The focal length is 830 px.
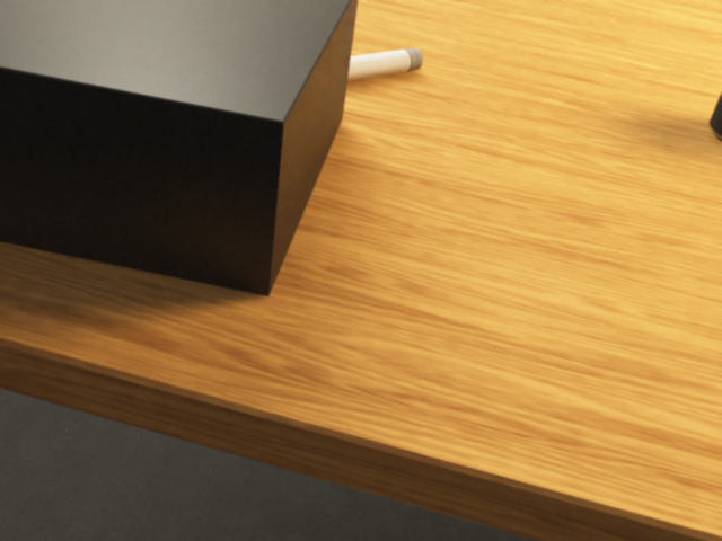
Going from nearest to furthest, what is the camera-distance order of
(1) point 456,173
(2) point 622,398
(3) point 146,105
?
(3) point 146,105, (2) point 622,398, (1) point 456,173

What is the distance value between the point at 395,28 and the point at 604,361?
16.27 inches

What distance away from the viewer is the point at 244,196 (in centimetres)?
35.4

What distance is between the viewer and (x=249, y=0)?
1.450 feet

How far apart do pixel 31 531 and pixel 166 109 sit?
1.003 metres

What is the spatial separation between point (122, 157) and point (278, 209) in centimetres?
7.0

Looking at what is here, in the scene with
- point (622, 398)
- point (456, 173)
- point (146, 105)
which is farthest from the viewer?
point (456, 173)

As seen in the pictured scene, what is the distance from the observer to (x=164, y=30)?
392 millimetres

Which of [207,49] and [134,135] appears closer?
[134,135]

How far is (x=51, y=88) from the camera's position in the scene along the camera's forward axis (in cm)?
33.9

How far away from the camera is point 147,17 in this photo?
0.403 metres

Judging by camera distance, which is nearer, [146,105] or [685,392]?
[146,105]

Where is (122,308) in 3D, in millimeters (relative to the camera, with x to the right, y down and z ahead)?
(-105, 17, 364)

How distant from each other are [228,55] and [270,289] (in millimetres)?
109

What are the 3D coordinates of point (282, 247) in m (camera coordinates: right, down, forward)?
(-0.037, -0.011, 0.395)

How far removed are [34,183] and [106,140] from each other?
1.77 inches

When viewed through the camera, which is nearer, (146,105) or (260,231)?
(146,105)

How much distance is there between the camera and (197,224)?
1.202ft

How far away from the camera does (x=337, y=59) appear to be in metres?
0.459

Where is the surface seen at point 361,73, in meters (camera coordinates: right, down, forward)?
(0.000, -0.142, 0.594)

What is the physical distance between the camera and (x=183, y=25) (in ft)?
1.314

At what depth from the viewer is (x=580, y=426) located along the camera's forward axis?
0.343 metres

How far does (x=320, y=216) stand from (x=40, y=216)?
0.468 ft
